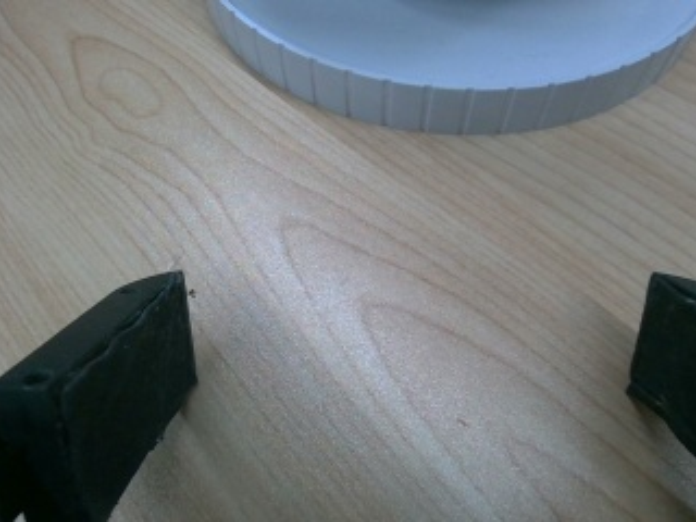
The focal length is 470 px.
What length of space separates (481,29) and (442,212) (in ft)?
0.176

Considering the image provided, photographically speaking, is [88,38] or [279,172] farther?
[88,38]

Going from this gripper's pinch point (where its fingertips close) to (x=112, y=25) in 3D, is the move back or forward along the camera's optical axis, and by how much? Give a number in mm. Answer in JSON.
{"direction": "forward", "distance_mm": 40}

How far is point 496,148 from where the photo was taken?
0.402 feet

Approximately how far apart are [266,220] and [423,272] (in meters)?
0.040

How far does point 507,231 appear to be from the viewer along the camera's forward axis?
0.111 metres

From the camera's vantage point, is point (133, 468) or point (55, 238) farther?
point (55, 238)

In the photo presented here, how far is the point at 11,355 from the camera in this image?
10.3cm

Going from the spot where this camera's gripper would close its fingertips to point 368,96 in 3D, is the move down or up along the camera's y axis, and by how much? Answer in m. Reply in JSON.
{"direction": "up", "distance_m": 0.049}

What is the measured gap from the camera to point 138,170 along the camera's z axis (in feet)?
0.408

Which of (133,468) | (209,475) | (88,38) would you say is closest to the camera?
(133,468)

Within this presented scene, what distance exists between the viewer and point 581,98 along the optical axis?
119 mm

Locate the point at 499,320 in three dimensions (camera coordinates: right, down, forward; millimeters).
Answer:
(33, 13, 101)

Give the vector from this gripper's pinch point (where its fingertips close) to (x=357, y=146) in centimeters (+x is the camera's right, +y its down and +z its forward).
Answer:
(-1.1, -3.7, 1.3)

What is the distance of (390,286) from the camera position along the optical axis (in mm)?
106

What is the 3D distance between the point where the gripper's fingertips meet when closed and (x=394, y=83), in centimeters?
5.0

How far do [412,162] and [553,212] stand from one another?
1.47 inches

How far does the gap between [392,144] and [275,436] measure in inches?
3.03

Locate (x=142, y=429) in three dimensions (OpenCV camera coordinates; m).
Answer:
(-0.030, 0.025, 0.071)

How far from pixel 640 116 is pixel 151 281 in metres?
0.129

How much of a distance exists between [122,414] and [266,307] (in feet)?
0.141

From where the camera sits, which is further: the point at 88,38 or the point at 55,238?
the point at 88,38

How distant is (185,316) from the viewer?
83mm

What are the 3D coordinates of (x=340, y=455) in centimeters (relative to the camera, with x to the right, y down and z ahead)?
(-0.1, 3.7, 9.0)

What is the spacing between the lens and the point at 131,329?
0.068 meters

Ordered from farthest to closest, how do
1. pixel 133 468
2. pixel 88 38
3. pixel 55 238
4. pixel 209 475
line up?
pixel 88 38, pixel 55 238, pixel 209 475, pixel 133 468

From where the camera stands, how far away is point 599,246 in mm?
108
